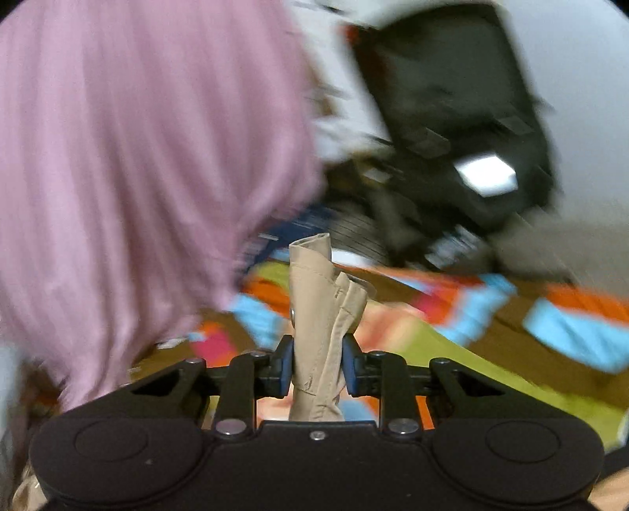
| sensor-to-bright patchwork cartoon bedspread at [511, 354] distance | 28 cm. |
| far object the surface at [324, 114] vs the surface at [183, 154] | The surface at [324, 114]. |
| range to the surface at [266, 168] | 123 cm. |
